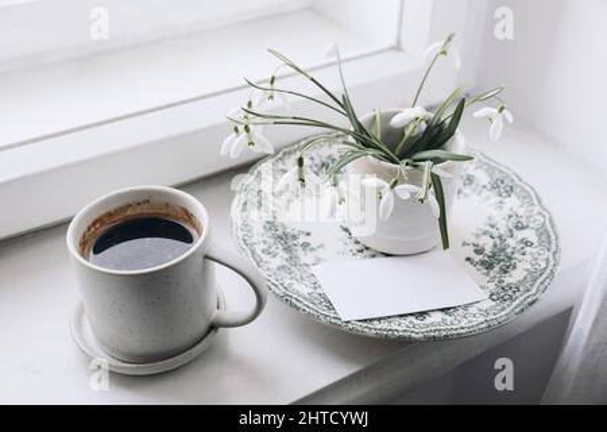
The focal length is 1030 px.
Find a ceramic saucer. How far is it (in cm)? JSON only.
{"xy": [128, 367], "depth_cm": 66.9}
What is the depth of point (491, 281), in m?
0.72
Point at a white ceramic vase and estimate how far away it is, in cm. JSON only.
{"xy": [405, 212], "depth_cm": 71.3}
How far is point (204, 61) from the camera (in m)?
0.83
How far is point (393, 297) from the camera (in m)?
0.71
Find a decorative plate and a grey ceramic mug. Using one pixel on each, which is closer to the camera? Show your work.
Decorative plate: pixel (475, 234), depth ≈ 77.3 cm
Grey ceramic mug: pixel (158, 289), depth ≈ 63.5 cm
Compare the depths: 63.5 < 77.3
Answer: grey ceramic mug
